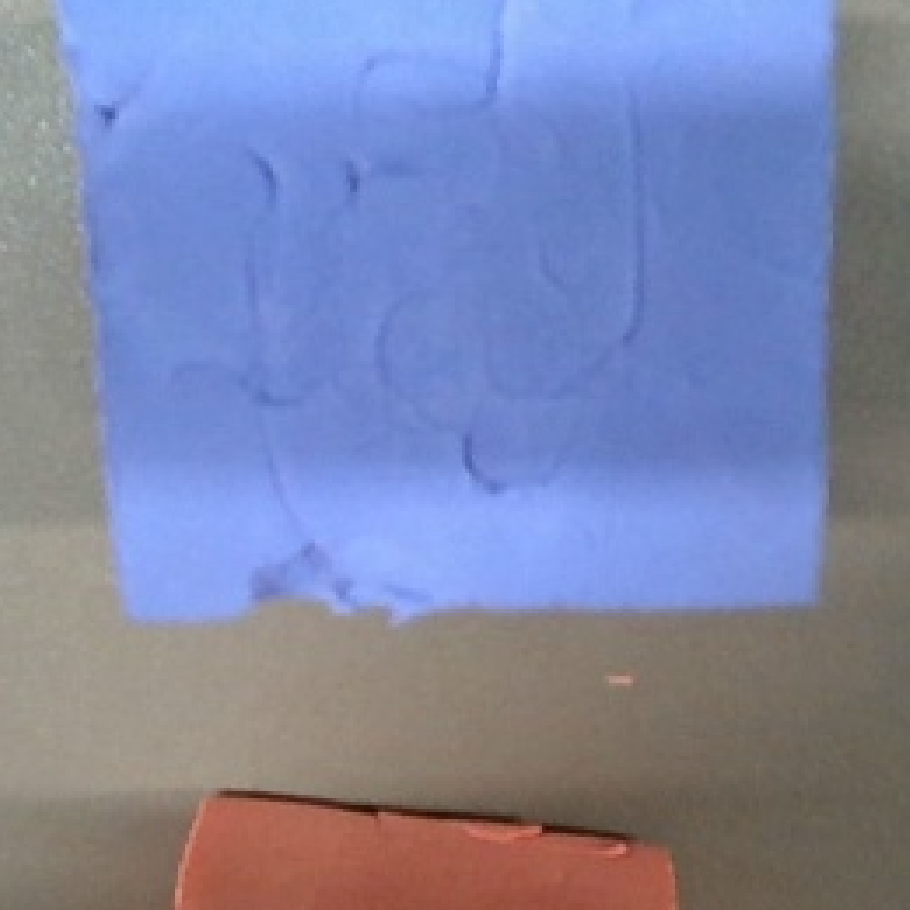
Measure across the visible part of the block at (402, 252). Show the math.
Actual size ~ 6.0 cm
Endpoints: (93, 262), (831, 240)
Apparent size = sqrt((831 - 93)**2 + (262 - 240)**2) = 738 px
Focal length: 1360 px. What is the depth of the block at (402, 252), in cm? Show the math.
Depth = focal length * actual size / apparent size = 1360 * 6.0 / 738 = 11.1 cm
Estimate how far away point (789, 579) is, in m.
0.117
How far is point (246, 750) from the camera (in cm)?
18.5
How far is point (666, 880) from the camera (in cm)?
15.9
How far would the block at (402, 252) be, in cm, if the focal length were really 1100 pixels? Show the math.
Depth = focal length * actual size / apparent size = 1100 * 6.0 / 738 = 8.9 cm
